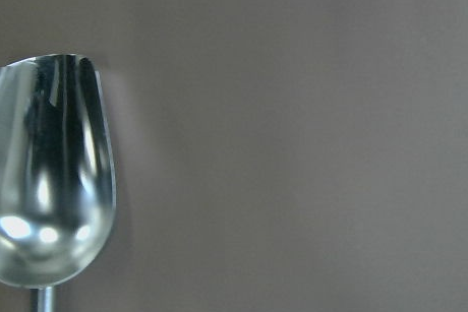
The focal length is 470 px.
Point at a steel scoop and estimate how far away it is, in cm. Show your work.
Location: (40, 195)
Opposite edges: (21, 286), (72, 55)
Size in pixels = √((72 − 21)² + (286 − 55)²) = 237 px
Physical size ≈ 16.0 cm
Depth = focal length × physical size / size in pixels = 470 × 16.0 / 237 = 31.7 cm
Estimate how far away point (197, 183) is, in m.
0.327
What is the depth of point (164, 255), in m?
0.330
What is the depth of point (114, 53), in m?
0.325
